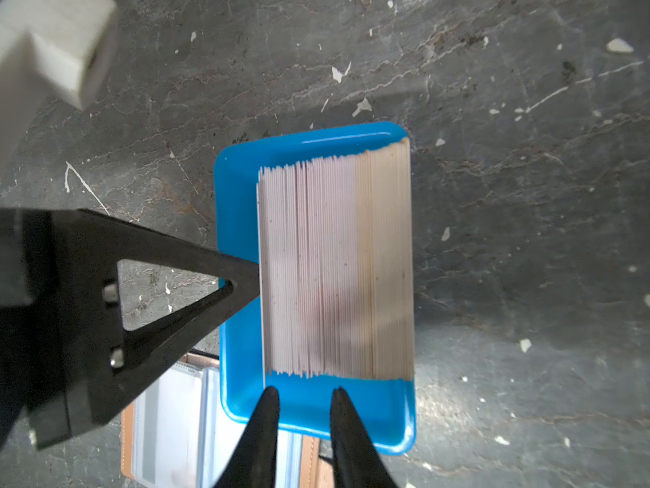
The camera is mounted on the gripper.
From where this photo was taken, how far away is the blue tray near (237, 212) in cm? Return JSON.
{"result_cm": 14.0}
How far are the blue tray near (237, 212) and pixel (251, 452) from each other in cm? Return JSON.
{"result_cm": 10.2}
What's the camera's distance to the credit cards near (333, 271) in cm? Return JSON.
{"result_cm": 11.3}
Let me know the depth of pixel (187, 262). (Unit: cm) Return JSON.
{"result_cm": 10.4}
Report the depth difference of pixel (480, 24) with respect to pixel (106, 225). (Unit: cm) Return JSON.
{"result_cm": 6.3}
